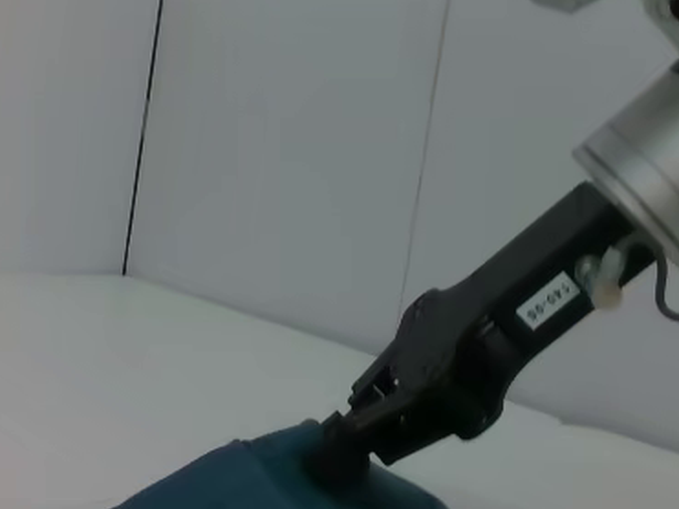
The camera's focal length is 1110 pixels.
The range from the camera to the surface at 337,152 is 1103 millimeters.
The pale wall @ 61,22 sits 1175 millimeters from the camera.
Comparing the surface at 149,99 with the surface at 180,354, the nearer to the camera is the surface at 180,354.
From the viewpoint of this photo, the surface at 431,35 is 1035 millimeters away.
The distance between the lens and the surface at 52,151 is 1197 millimeters.
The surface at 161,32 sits 1270 millimeters from the camera.
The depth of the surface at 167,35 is 1264 millimeters.
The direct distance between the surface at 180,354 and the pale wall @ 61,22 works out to 447 millimeters.
